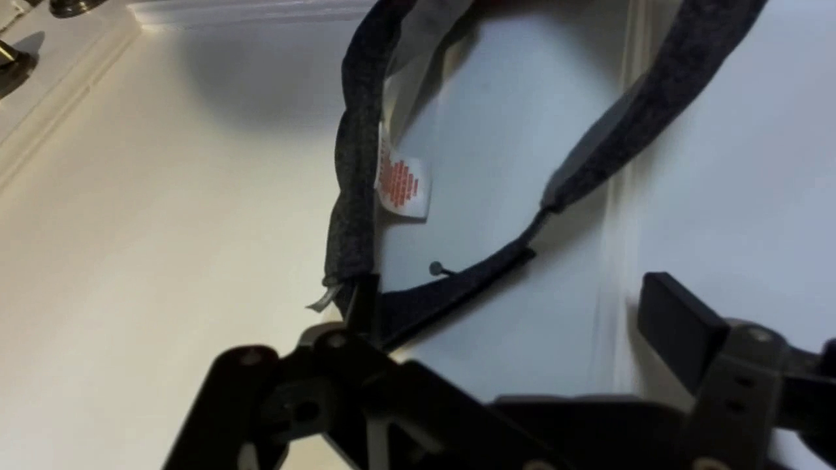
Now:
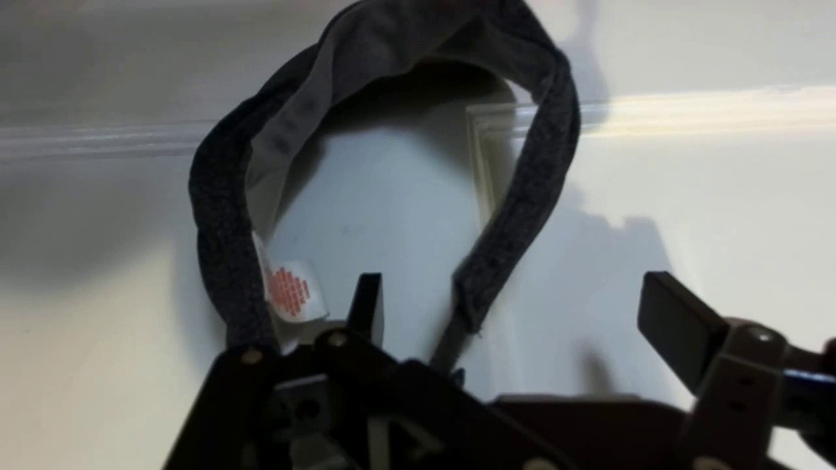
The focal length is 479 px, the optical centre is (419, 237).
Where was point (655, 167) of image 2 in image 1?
out of view
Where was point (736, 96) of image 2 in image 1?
out of view
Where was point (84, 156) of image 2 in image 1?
[272, 21]
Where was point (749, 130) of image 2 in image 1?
out of view
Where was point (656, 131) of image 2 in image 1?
out of view
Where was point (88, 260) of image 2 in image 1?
[273, 107]
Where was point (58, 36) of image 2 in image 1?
out of view
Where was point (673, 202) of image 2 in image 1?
out of view
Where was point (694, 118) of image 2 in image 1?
out of view
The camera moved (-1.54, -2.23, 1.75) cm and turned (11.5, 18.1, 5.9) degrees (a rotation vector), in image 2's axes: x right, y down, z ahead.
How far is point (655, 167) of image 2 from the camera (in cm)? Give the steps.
Match in image 1: out of view, so can't triangulate
Estimated depth ≈ 27.6 cm
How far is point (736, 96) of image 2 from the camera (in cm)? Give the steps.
Match in image 1: out of view, so can't triangulate
Estimated depth ≈ 29.8 cm
